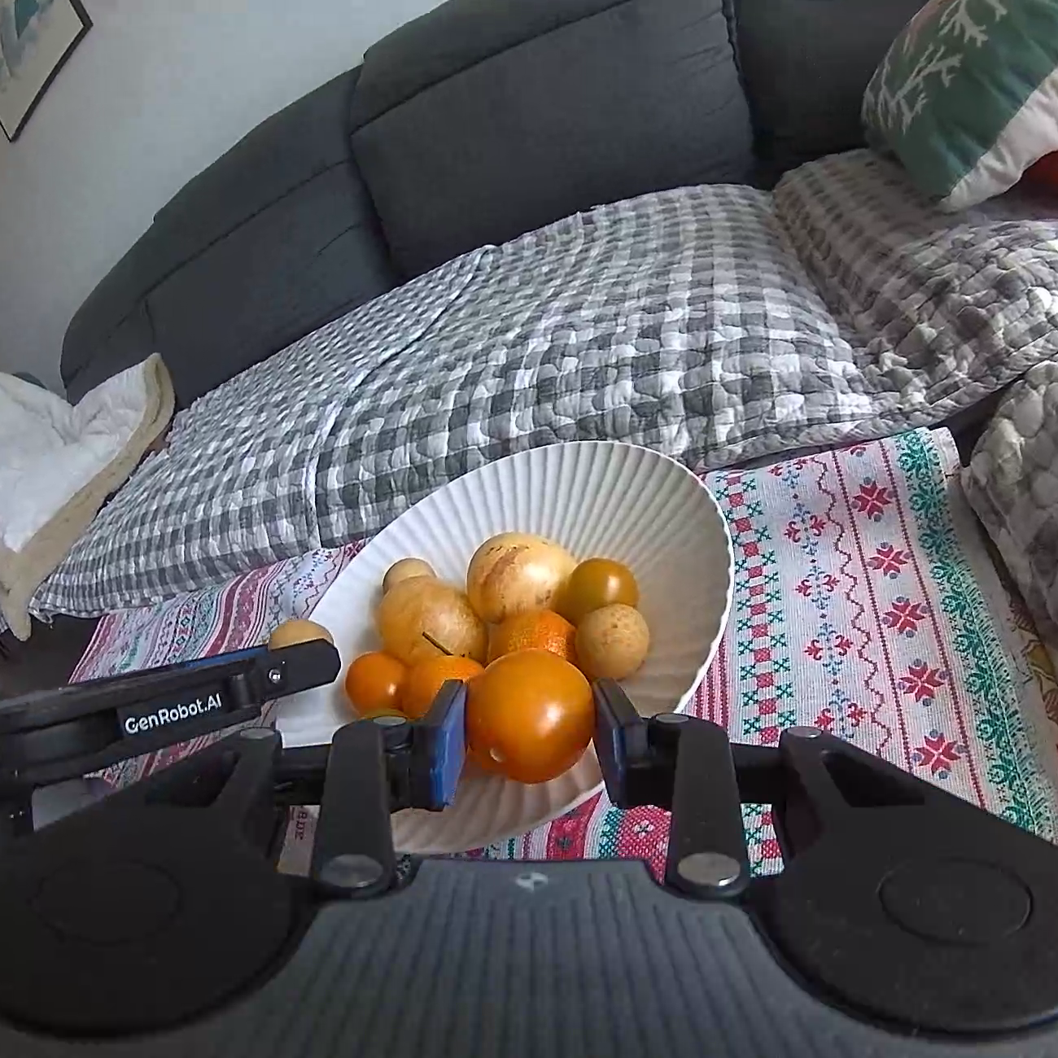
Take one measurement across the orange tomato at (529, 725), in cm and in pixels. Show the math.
Physical span ~ 3.1 cm
Endpoints: (529, 649), (529, 783)
Span in pixels = 783 - 649 = 134 px
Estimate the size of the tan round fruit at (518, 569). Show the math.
Physical span ~ 4.0 cm
Endpoints: (488, 621), (538, 536)
Span in pixels = sqrt((538 - 488)**2 + (621 - 536)**2) = 99 px
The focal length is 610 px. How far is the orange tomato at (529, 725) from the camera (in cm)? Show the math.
Distance from the camera = focal length * physical span / span in pixels = 610 * 3.1 / 134 = 14.1 cm
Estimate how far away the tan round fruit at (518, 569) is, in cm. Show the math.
Distance from the camera = focal length * physical span / span in pixels = 610 * 4.0 / 99 = 24.6 cm
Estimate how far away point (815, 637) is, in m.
0.203
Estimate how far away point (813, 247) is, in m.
0.425
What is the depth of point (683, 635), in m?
0.197
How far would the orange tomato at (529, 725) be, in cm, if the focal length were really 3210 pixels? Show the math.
Distance from the camera = focal length * physical span / span in pixels = 3210 * 3.1 / 134 = 74.3 cm
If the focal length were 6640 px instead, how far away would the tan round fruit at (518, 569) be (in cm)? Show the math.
Distance from the camera = focal length * physical span / span in pixels = 6640 * 4.0 / 99 = 268.3 cm
